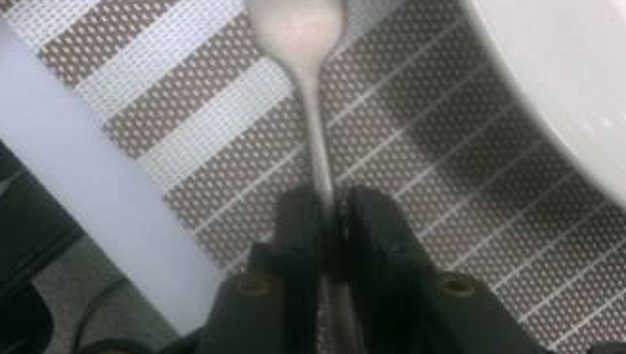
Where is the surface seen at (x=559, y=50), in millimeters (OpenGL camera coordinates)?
(45, 23, -78)

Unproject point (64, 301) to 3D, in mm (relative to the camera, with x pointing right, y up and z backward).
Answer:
(-410, -205, -658)

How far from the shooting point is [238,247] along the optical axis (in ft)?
0.357

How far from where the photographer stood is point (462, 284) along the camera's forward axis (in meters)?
0.068

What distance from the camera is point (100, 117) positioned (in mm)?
101

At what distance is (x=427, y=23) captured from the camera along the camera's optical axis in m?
0.107

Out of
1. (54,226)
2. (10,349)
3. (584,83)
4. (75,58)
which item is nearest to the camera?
(584,83)

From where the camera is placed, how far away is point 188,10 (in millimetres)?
101

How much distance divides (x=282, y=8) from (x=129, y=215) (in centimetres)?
6.5

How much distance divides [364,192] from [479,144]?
0.130 ft

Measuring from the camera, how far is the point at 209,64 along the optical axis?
0.103 m

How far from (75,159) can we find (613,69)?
0.397 ft

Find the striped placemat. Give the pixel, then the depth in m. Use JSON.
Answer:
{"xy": [205, 140], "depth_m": 0.105}

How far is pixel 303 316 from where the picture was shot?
0.070 meters

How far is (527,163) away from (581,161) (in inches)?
1.50

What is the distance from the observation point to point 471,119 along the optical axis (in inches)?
4.38

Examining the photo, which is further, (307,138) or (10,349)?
(10,349)

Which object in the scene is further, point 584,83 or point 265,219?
point 265,219
